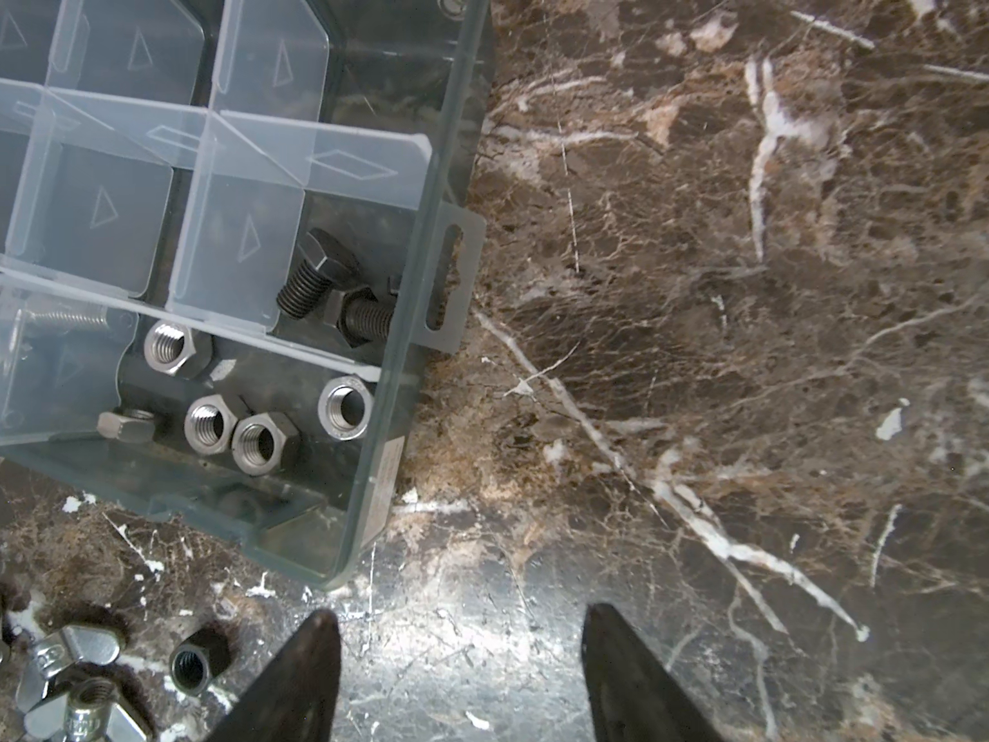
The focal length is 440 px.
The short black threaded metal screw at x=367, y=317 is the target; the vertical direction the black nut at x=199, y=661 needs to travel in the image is up.
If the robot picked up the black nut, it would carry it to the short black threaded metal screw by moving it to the right in the frame.
